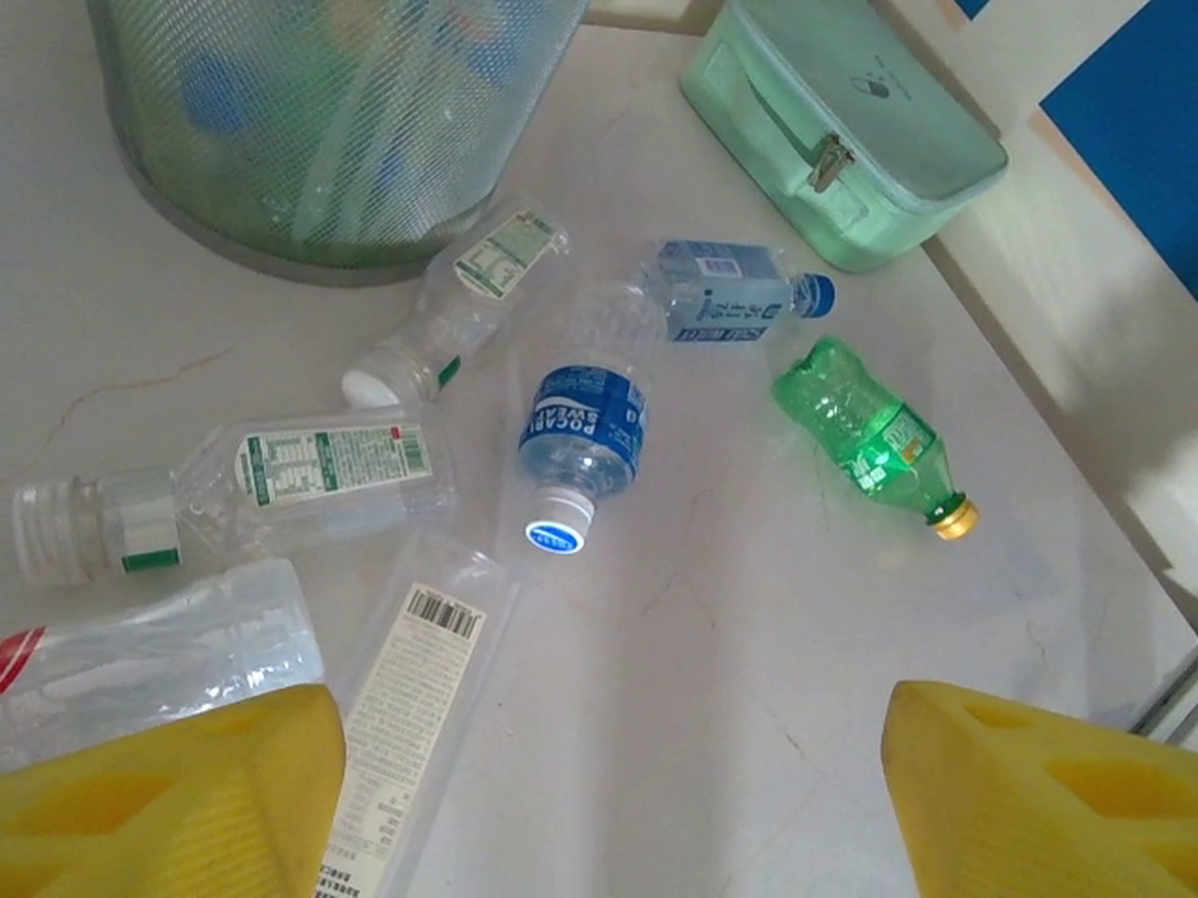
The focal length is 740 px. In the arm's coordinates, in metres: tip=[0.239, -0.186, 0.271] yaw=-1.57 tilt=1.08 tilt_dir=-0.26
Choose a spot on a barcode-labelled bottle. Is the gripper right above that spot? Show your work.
Barcode-labelled bottle: pixel (403, 719)
Spot straight below the gripper: (360, 841)
Gap right in the image ≈ 0.009 m
Gap up in the image ≈ 0.041 m
Image right, in the arm's axes = (cos(yaw), sin(yaw)) = (cos(-1.57), sin(-1.57)) = (0.001, -1.000)
Image up, in the arm's axes = (-sin(yaw), cos(yaw)) = (1.000, 0.001)
Move = gap right × image right + gap up × image up = 0.009 × (0.001, -1.000) + 0.041 × (1.000, 0.001) = (0.041, -0.009) m
Goal = tip + move = (0.239, -0.186) + (0.041, -0.009) = (0.280, -0.195) m
Distance to move = √(0.041² + (-0.009)²) = 0.042 m
Lined up (within 0.02 m)? 0.042 ≥ 0.02, so no
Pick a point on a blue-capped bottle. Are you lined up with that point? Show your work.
Blue-capped bottle: pixel (584, 436)
Spot straight below the gripper: (360, 841)
Gap right in the image ≈ 0.077 m
Gap up in the image ≈ 0.179 m
Image right, in the arm's axes = (cos(yaw), sin(yaw)) = (cos(-1.57), sin(-1.57)) = (0.001, -1.000)
Image up, in the arm's axes = (-sin(yaw), cos(yaw)) = (1.000, 0.001)
Move = gap right × image right + gap up × image up = 0.077 × (0.001, -1.000) + 0.179 × (1.000, 0.001) = (0.179, -0.077) m
Goal = tip + move = (0.239, -0.186) + (0.179, -0.077) = (0.418, -0.263) m
Distance to move = √(0.179² + (-0.077)²) = 0.195 m
Lined up (within 0.02 m)? 0.195 ≥ 0.02, so no
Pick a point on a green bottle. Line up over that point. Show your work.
Green bottle: pixel (865, 436)
Spot straight below the gripper: (360, 841)
Gap right in the image ≈ 0.285 m
Gap up in the image ≈ 0.245 m
Image right, in the arm's axes = (cos(yaw), sin(yaw)) = (cos(-1.57), sin(-1.57)) = (0.001, -1.000)
Image up, in the arm's axes = (-sin(yaw), cos(yaw)) = (1.000, 0.001)
Move = gap right × image right + gap up × image up = 0.285 × (0.001, -1.000) + 0.245 × (1.000, 0.001) = (0.245, -0.285) m
Goal = tip + move = (0.239, -0.186) + (0.245, -0.285) = (0.484, -0.471) m
Distance to move = √(0.245² + (-0.285)²) = 0.376 m
Lined up to begin with (within 0.02 m)? 0.376 ≥ 0.02, so no
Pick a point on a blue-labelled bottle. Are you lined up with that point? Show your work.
Blue-labelled bottle: pixel (721, 292)
Spot straight below the gripper: (360, 841)
Gap right in the image ≈ 0.172 m
Gap up in the image ≈ 0.316 m
Image right, in the arm's axes = (cos(yaw), sin(yaw)) = (cos(-1.57), sin(-1.57)) = (0.001, -1.000)
Image up, in the arm's axes = (-sin(yaw), cos(yaw)) = (1.000, 0.001)
Move = gap right × image right + gap up × image up = 0.172 × (0.001, -1.000) + 0.316 × (1.000, 0.001) = (0.316, -0.172) m
Goal = tip + move = (0.239, -0.186) + (0.316, -0.172) = (0.555, -0.358) m
Distance to move = √(0.316² + (-0.172)²) = 0.360 m
Lined up (within 0.02 m)? 0.360 ≥ 0.02, so no
